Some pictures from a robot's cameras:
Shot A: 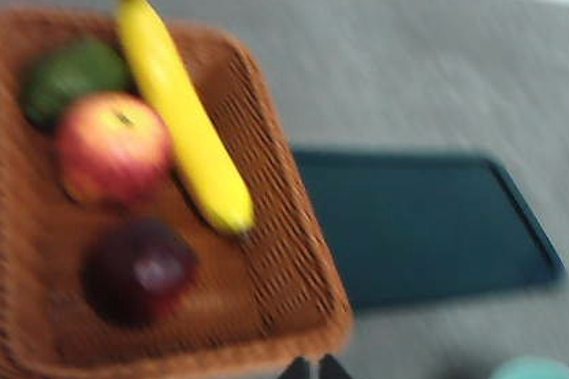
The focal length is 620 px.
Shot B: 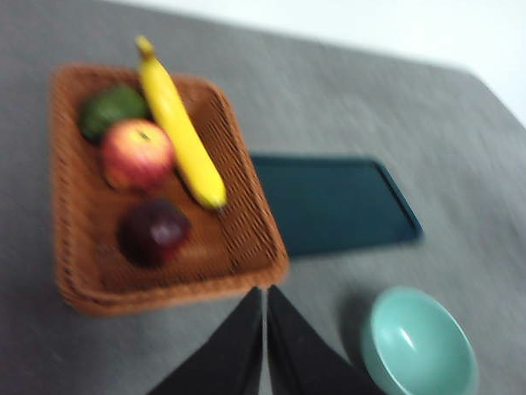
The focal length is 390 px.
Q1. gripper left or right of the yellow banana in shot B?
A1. Right

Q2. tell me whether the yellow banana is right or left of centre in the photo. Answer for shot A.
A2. Left

